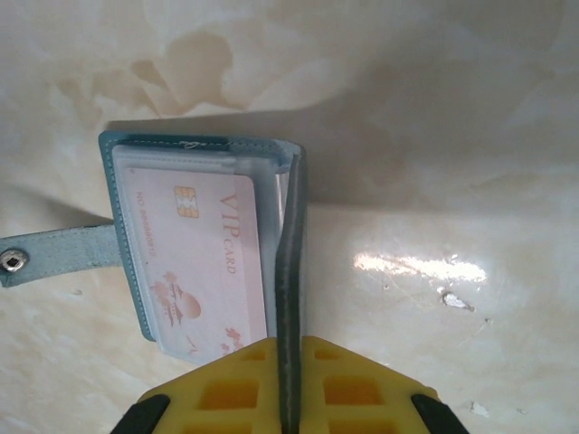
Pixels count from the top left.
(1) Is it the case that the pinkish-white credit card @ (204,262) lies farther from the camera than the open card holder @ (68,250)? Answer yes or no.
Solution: No.
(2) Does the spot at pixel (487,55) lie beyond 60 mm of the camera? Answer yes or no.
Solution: Yes.
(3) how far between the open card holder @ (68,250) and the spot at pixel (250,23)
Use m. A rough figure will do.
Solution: 0.12 m.
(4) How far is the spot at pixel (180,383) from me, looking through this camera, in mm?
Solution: 67 mm.
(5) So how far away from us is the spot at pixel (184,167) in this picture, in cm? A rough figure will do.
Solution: 12 cm.
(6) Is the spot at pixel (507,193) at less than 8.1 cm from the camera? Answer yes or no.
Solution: No.
